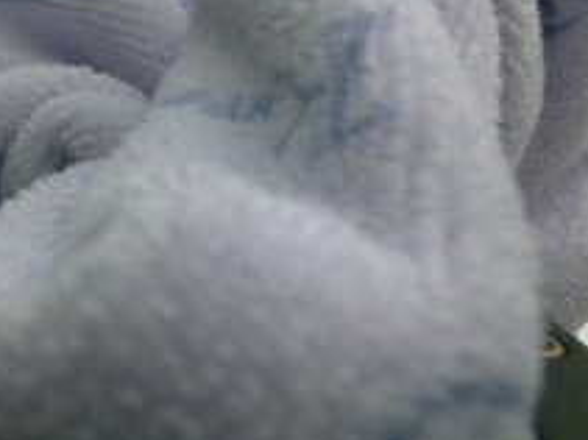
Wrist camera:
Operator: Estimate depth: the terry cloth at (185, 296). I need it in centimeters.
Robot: about 5.0cm
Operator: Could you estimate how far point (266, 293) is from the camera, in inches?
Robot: about 2.0in
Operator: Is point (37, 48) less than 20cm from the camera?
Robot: yes
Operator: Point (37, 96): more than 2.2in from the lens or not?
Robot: yes
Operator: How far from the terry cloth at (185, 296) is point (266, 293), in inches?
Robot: about 0.3in
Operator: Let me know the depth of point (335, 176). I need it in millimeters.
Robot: about 57mm
